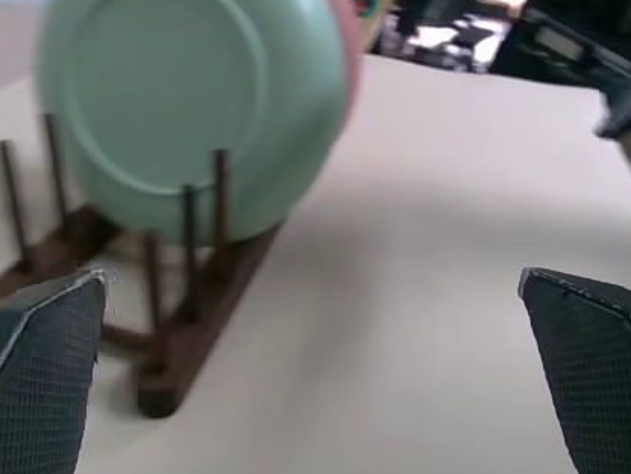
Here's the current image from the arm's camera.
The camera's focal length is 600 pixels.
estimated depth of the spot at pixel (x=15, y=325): 7.0 centimeters
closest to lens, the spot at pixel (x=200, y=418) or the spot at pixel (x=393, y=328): the spot at pixel (x=200, y=418)
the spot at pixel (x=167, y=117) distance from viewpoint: 31.8 centimeters
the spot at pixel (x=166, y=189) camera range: 32.8 centimeters
